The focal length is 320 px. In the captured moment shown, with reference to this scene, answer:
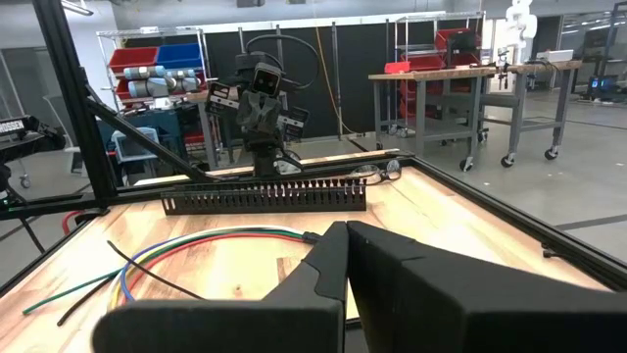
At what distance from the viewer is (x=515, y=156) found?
346.4cm

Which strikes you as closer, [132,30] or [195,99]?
[195,99]

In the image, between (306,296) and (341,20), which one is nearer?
(306,296)

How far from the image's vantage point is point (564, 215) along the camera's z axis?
7.245ft

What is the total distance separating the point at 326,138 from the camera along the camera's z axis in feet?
16.155

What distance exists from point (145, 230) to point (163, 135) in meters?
2.080

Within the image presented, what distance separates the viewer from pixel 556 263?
1.269 ft

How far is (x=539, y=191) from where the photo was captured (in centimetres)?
261.0

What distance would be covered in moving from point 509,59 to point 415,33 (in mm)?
2009

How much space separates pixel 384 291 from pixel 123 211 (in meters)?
0.734

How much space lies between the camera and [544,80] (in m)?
4.228

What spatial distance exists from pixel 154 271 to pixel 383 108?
454.7 cm

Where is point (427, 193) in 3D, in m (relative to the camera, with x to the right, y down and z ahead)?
(0.222, 0.030, 0.626)

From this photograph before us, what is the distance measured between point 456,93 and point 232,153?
2.587 meters

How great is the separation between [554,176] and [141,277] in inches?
136.82

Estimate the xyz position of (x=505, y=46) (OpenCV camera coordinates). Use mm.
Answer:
(1764, -1224, 2920)

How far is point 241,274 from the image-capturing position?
0.422 meters

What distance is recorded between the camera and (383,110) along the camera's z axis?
15.334 feet

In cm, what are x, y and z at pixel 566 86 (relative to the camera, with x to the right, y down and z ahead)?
(259.2, -94.4, 323.6)

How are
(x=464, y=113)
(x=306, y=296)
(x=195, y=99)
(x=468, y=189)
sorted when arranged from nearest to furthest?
1. (x=306, y=296)
2. (x=468, y=189)
3. (x=195, y=99)
4. (x=464, y=113)

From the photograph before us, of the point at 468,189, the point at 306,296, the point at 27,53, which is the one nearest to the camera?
the point at 306,296

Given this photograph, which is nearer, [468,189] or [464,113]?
[468,189]

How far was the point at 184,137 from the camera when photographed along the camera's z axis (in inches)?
109.35
